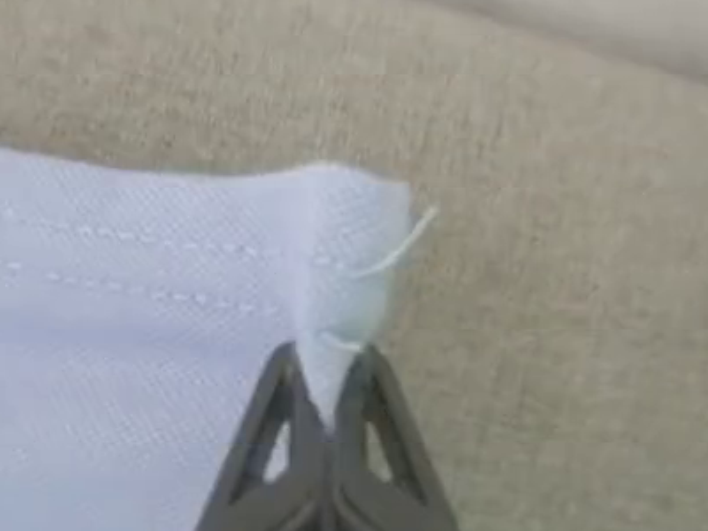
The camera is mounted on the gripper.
Say the depth of the point at (445, 124). Use a full sentence.
=> The point at (445, 124) lies at roughly 17.5 centimeters from the camera.
Would you say the point at (466, 328) lies more than 30 centimeters from where the camera is? Write 1 for yes and 0 for no.
=> 0
How far does the point at (588, 181) sit from the point at (466, 328)? Use a full sentence.
=> The point at (588, 181) lies at a distance from the point at (466, 328) of about 4.1 centimeters.
How far is the point at (540, 202) from me, looking through this camera? Use a full sentence.
=> The estimated depth of the point at (540, 202) from the camera is 17.6 centimeters.
In this picture, how far from the camera is the point at (588, 181)? Use a full sentence.
=> The photo places the point at (588, 181) at a depth of 17.9 centimeters.
How much distance lies between the point at (445, 124) and the point at (595, 480), point to point? Use a full sentence.
=> A string stretched from the point at (445, 124) to the point at (595, 480) would measure 7.4 centimeters.
Roughly how far is the point at (498, 236) from the point at (703, 436) in the actual scene? Reply in plain English.
=> Straight-line distance, the point at (498, 236) to the point at (703, 436): 5.4 centimeters.
